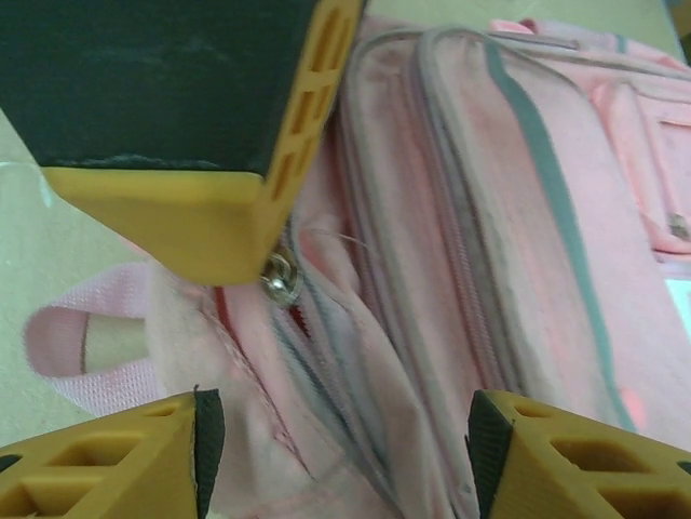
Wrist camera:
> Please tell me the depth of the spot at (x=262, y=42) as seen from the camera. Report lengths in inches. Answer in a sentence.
The camera is separated from the spot at (x=262, y=42) by 2.0 in.
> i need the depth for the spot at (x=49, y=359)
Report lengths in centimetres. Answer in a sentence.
The depth of the spot at (x=49, y=359) is 15.5 cm.
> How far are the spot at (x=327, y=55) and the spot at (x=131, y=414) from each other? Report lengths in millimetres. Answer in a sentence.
As the crow flies, the spot at (x=327, y=55) to the spot at (x=131, y=414) is 73 mm.
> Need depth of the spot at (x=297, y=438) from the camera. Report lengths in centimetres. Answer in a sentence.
From where the picture was taken, the spot at (x=297, y=438) is about 12.9 cm away.
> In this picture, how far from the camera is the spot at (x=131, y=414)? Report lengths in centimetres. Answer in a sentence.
The spot at (x=131, y=414) lies at roughly 7.8 cm from the camera.
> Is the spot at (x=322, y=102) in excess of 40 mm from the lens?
Yes.
